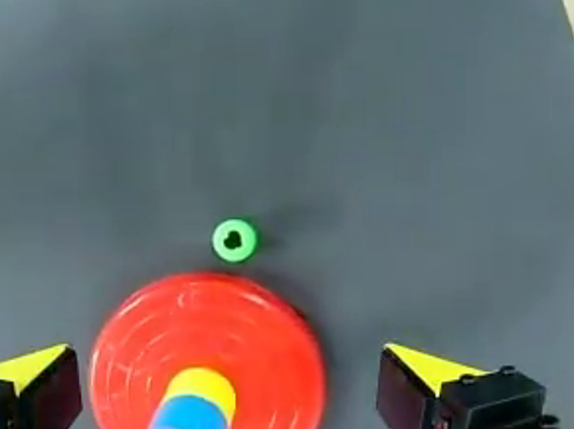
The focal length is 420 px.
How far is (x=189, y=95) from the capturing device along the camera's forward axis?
29.6 cm

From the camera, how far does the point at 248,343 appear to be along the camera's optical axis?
266mm

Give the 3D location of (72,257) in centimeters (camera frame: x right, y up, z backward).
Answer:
(-16.0, -3.4, -28.3)

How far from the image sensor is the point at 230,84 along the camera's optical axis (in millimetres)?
298

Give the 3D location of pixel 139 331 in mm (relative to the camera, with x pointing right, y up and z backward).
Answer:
(-98, -80, -262)

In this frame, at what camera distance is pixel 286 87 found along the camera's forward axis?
30.1 cm

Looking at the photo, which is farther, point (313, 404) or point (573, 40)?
point (573, 40)

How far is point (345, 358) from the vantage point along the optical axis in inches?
11.58

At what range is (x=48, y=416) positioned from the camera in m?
0.075

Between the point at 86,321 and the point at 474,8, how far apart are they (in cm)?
41.8

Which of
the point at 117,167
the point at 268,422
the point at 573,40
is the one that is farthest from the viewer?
the point at 573,40

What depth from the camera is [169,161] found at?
11.51 inches

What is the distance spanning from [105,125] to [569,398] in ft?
1.562

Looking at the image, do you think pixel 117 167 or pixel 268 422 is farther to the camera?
pixel 117 167

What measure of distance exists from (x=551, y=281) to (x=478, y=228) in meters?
0.093

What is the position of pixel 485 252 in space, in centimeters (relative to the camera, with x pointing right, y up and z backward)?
(15.8, -3.0, -30.5)

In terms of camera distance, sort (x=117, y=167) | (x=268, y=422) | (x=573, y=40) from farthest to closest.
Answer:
(x=573, y=40) → (x=117, y=167) → (x=268, y=422)

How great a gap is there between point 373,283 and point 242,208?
109mm

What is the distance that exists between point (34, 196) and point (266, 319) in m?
0.201

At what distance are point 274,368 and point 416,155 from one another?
0.185m

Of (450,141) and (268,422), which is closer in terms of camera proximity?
(268,422)

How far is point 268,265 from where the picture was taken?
0.294m

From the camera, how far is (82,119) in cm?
28.9
